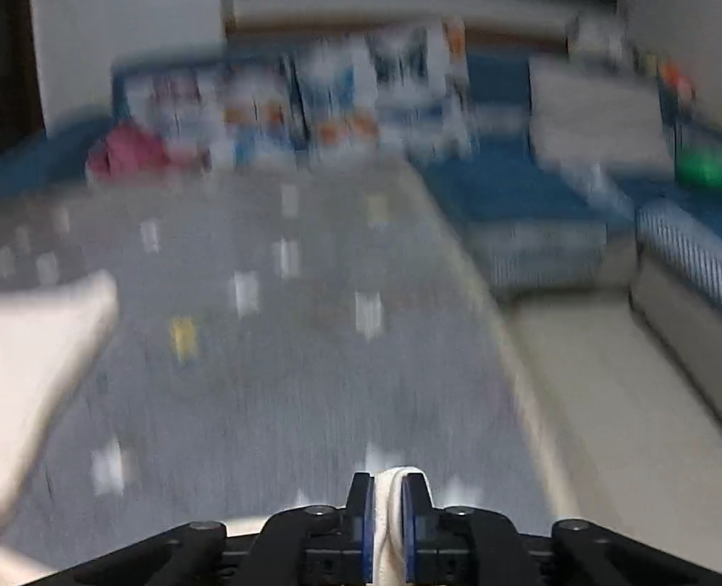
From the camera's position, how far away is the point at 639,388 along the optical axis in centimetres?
125.0

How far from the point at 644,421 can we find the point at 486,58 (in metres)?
1.415

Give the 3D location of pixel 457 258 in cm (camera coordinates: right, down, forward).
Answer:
(7.3, -2.7, 39.7)

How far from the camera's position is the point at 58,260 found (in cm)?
40.6

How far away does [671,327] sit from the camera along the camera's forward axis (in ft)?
4.315

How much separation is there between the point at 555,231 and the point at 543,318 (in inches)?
10.59

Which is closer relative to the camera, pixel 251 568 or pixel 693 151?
pixel 251 568

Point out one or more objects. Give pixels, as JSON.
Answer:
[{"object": "cream cloth", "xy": [389, 506]}]

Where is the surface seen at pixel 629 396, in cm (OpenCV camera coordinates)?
(70.4, 25.7, 122.5)

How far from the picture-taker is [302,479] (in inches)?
8.58

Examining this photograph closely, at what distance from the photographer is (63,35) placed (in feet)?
5.464

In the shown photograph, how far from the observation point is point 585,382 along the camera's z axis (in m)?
1.277

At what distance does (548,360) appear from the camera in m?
1.351

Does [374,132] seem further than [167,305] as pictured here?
Yes

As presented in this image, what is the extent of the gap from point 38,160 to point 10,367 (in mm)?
1252

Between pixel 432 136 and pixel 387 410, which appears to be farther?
pixel 432 136

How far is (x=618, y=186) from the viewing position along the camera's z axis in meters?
1.587

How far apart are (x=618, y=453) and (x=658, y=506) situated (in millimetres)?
167
